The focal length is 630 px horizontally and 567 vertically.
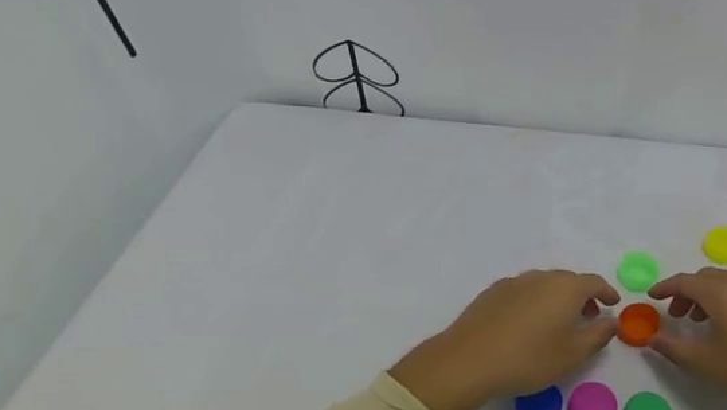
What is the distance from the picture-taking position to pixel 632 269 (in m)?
0.483

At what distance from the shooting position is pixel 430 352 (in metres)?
0.372

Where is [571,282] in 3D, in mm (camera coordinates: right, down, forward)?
(135, 58, 406)

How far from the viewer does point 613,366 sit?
44.0 centimetres

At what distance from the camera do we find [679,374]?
0.429 metres

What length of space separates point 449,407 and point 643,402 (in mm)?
158

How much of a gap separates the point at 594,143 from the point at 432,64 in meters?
0.182

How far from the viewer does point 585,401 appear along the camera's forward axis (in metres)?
0.424

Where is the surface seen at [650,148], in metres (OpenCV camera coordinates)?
(0.278, -0.059, 0.576)

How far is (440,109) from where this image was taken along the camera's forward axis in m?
0.653

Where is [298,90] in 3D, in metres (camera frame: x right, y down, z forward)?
(-0.067, -0.133, 0.688)

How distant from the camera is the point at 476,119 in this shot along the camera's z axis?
0.638 metres

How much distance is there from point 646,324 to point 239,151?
0.414 metres

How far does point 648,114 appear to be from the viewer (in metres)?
0.546

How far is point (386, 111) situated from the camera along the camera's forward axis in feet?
2.255

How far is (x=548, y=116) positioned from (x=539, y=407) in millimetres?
304
